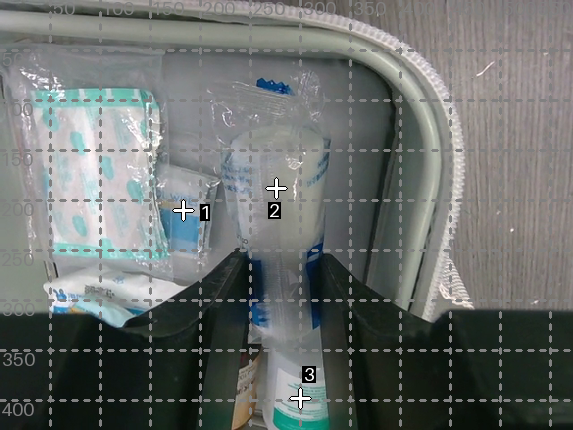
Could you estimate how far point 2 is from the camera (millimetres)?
111 mm.
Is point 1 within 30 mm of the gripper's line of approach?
No.
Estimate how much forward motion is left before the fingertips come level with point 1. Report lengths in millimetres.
37 mm.
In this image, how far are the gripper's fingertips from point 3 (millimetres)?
76 mm.
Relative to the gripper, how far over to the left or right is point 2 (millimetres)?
1 mm left.
